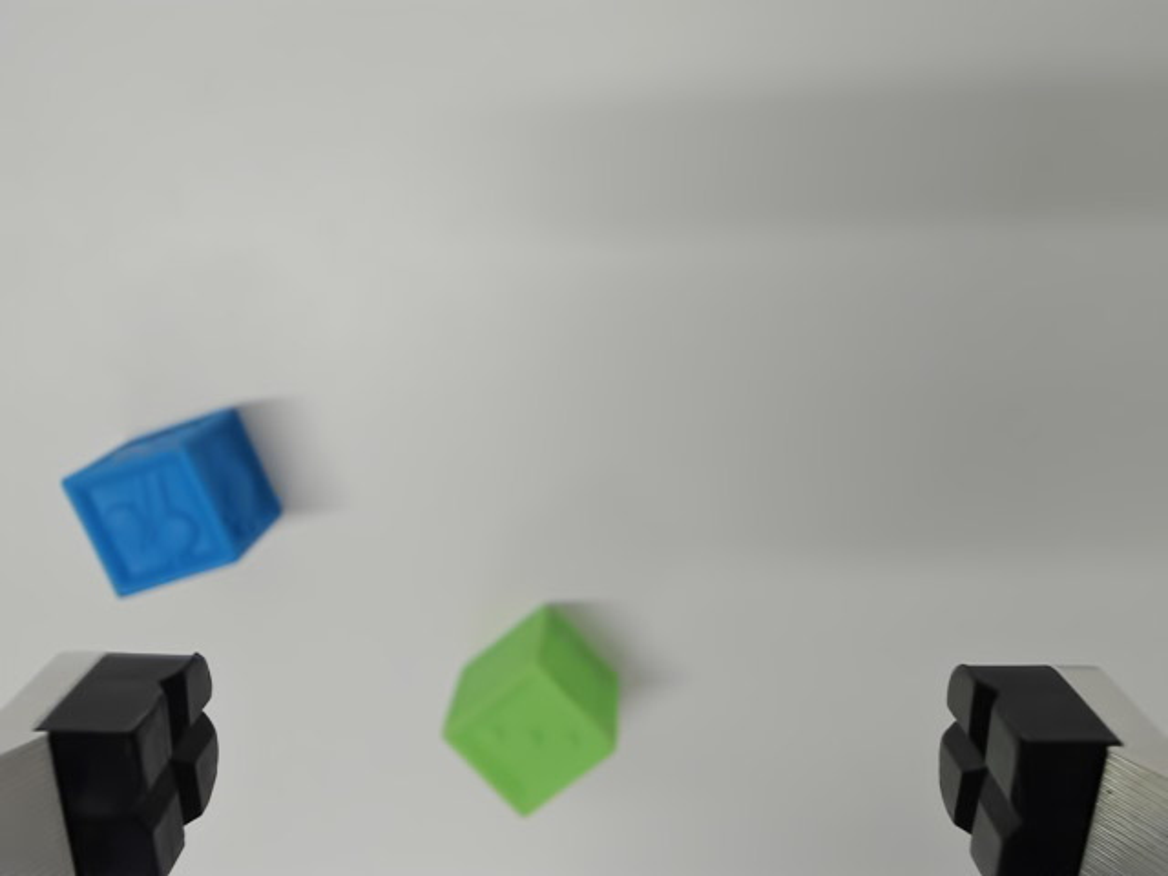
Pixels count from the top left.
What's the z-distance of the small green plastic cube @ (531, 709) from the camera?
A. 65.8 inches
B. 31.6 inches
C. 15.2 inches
C
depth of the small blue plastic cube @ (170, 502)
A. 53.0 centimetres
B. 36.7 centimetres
B
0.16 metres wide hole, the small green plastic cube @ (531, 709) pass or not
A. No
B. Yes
B
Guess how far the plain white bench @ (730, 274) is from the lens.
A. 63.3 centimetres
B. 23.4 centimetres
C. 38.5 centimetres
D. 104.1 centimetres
C
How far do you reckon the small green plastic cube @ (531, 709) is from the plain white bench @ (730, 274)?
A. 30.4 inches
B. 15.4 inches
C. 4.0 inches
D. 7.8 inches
D
